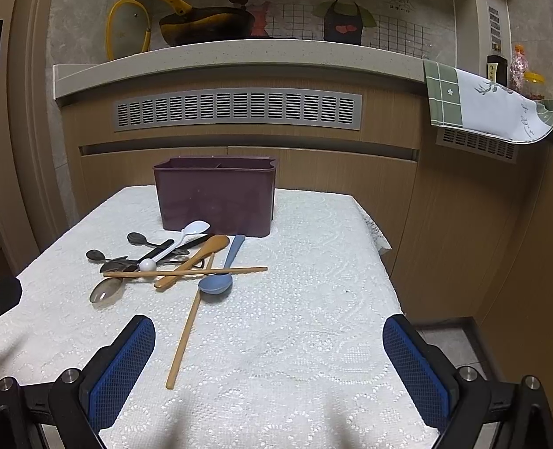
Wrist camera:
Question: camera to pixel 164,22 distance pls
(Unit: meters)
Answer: I'd estimate 0.595 meters.

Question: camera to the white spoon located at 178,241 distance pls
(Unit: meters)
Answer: I'd estimate 0.360 meters.

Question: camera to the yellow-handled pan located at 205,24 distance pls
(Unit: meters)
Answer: I'd estimate 0.590 meters.

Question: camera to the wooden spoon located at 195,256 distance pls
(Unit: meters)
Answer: I'd estimate 0.341 meters.

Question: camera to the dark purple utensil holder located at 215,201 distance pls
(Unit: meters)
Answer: I'd estimate 0.387 meters.

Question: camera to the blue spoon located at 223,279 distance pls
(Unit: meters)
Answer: I'd estimate 0.299 meters.

